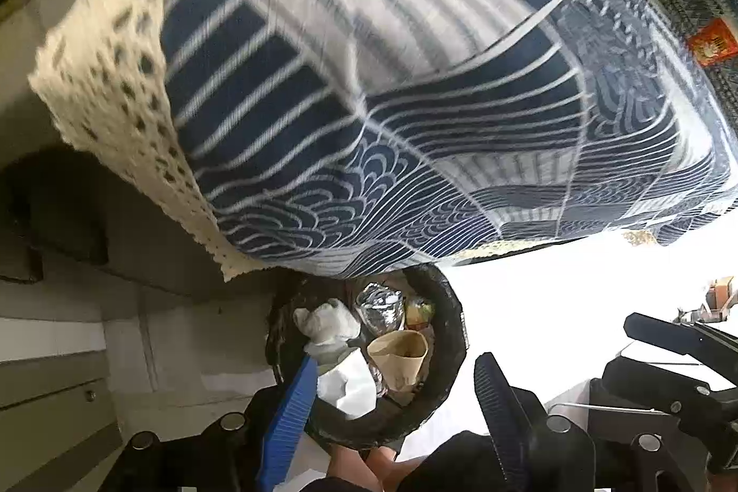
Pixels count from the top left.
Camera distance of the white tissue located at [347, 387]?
roughly 41.2 cm
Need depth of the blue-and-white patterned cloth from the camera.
roughly 8.4 cm
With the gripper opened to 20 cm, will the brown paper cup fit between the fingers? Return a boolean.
true
